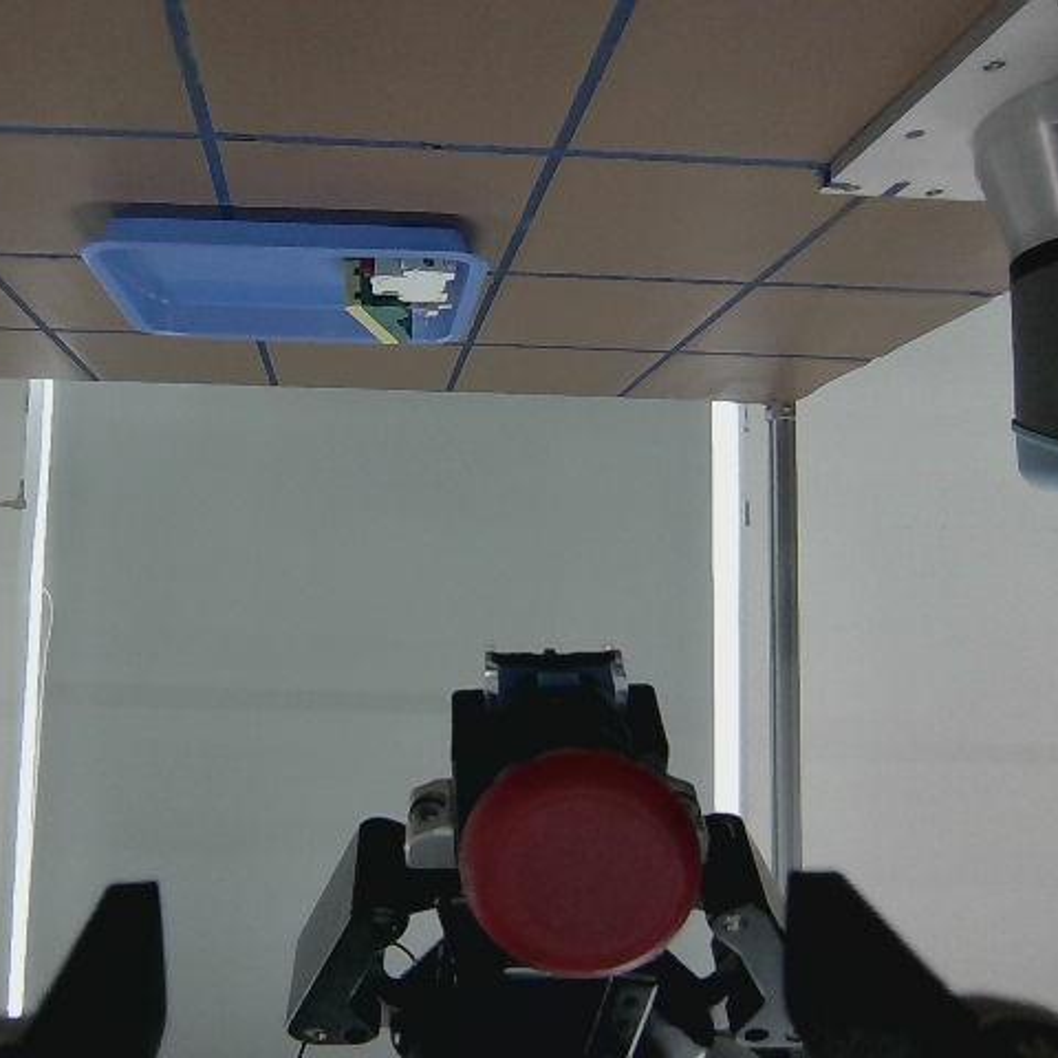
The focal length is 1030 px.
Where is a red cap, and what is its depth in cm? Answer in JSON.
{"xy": [580, 849], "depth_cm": 18.5}
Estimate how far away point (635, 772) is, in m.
0.187
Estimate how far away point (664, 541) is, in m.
2.529
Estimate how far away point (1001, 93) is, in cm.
59.8
